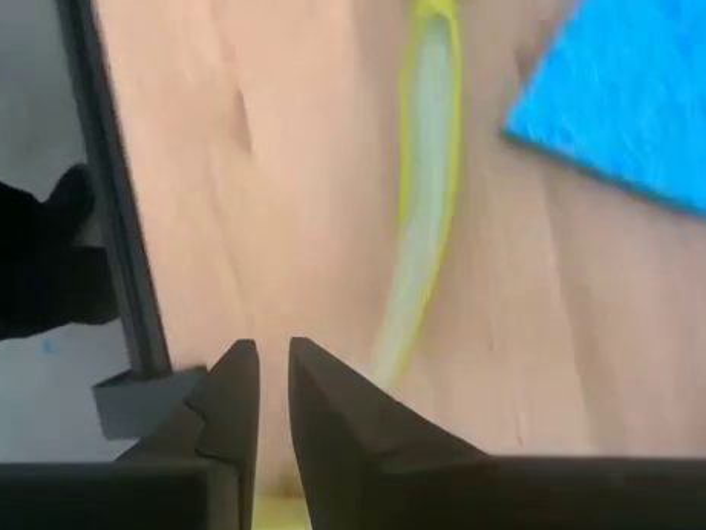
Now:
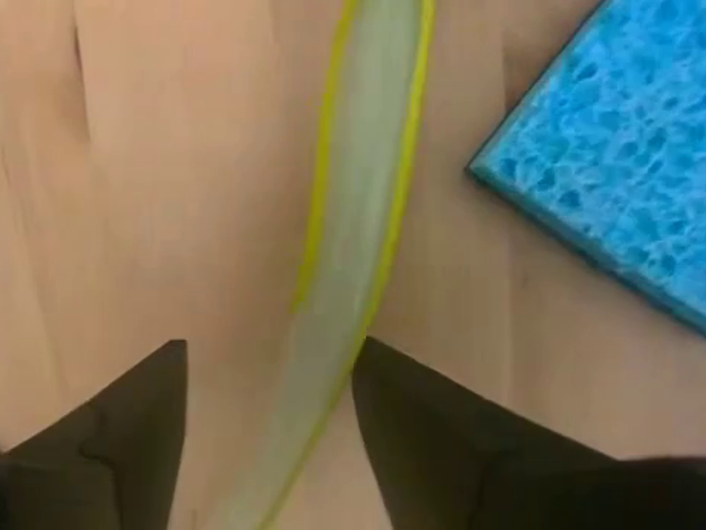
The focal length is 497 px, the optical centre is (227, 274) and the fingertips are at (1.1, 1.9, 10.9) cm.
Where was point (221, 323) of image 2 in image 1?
[344, 264]
